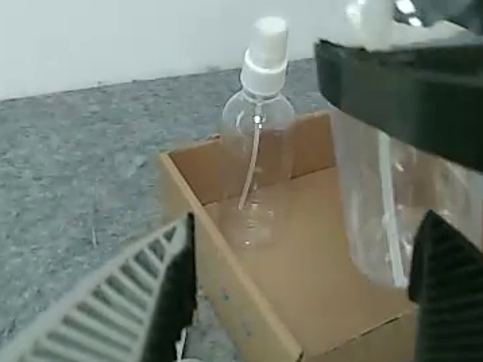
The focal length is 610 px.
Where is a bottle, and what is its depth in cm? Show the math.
Position in the image: (258, 116)
Endpoints: (220, 131), (291, 132)
Size in pixels = sqrt((291 - 220)**2 + (132 - 131)**2) = 71 px
True size ~ 3.9 cm
Depth = focal length * true size / size in pixels = 610 * 3.9 / 71 = 33.5 cm
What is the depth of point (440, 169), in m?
0.16
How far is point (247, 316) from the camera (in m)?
0.28
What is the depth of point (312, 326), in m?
0.32
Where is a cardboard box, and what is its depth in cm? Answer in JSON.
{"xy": [319, 331], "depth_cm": 31.9}
